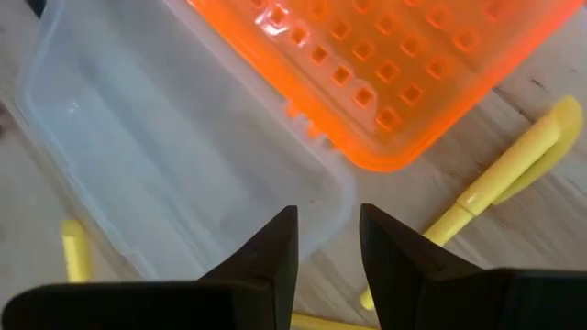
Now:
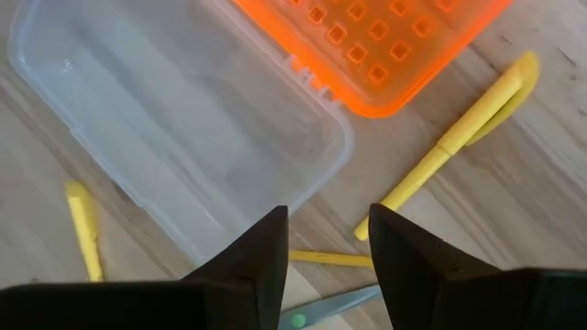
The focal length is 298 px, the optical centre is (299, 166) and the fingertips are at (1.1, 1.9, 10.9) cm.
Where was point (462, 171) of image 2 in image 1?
[488, 234]
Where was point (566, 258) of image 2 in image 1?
out of view
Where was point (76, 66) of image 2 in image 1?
[82, 105]
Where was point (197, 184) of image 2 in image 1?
[190, 233]
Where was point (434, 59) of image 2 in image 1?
[452, 104]
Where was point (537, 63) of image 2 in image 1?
[578, 110]
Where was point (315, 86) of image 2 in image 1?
[311, 134]
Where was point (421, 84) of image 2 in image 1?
[438, 132]
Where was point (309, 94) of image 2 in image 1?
[302, 143]
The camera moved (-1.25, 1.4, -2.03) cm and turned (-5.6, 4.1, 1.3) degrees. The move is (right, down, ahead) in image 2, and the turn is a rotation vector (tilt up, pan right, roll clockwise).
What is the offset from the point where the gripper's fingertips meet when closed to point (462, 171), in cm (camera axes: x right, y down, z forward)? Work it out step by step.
Same point in image 1: (488, 234)
Lens distortion: small
Without the rotation = (488, 234) rotated by (5.6, -4.1, -1.3) degrees = (458, 198)
Disparity in y = 198 - 171 = 27 px
Pixels from centre = 198 - 166 = 32 px
Depth = (focal length * move down - pixels from centre * move ahead) / disparity = (298 * 1.4 - 32 * (-2.03)) / 27 = (417.2 - (-64.96)) / 27 = 482.16 / 27 = 17.9 cm
Right of the camera = (x - centre x) * depth / focal length = (462 - 299) * 17.9 / 298 = 9.8 cm
Down from the camera = (y - centre y) * depth / focal length = (171 - 166) * 17.9 / 298 = 0.3 cm
From the fingertips = (right, down, depth) - fingertips = (9.8, 0.3, 17.9) - (1.1, 1.9, 10.9) = (8.7, -1.6, 7.0) cm
If I closed now, would that point be between the fingertips? no
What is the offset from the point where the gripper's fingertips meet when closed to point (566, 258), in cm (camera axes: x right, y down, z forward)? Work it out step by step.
Same point in image 1: out of view, so can't triangulate
Depth by eye ~ 16.8 cm
Right of the camera ~ 15.2 cm
Down from the camera ~ 5.3 cm
From the fingertips = (right, down, depth) - fingertips = (15.2, 5.3, 16.8) - (1.1, 1.9, 10.9) = (14.1, 3.4, 5.9) cm
If I closed now, would that point be between the fingertips? no
